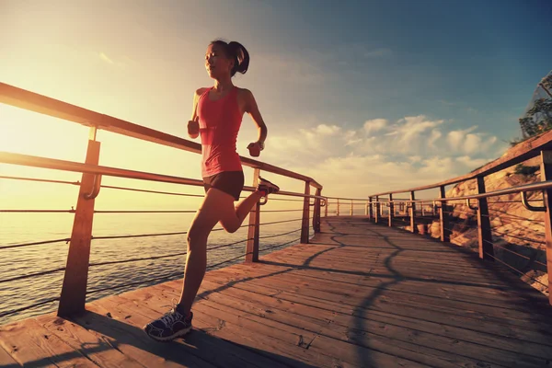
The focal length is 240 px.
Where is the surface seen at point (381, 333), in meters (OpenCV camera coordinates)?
(0.60, 0.84, 1.36)

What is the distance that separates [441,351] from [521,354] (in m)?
0.37

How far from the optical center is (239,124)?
5.27 ft

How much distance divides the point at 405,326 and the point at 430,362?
14.2 inches

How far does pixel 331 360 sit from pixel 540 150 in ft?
6.78

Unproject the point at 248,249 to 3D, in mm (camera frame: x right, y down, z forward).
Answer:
(-351, 851, 3121)

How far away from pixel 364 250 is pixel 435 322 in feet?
8.66

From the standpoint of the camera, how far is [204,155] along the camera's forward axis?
1.58 meters

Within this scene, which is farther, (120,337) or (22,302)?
(22,302)

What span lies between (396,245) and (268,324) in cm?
399

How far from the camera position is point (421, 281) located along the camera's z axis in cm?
240

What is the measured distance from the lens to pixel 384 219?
1166 cm

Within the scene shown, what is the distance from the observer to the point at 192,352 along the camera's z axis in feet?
3.78

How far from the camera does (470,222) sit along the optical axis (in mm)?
13898

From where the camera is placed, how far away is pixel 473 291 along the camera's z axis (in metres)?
2.09

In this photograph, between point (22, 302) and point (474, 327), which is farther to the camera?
point (22, 302)

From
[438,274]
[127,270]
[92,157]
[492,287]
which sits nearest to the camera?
[92,157]

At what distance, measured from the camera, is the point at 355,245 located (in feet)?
15.2

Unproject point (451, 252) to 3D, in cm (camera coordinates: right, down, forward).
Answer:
(278, 109, 383)

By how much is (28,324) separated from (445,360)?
7.20ft

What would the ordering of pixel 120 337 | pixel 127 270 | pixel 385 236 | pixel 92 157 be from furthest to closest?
pixel 127 270
pixel 385 236
pixel 92 157
pixel 120 337

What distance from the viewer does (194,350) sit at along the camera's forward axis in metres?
1.17

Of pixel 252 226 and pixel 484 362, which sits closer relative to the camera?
pixel 484 362
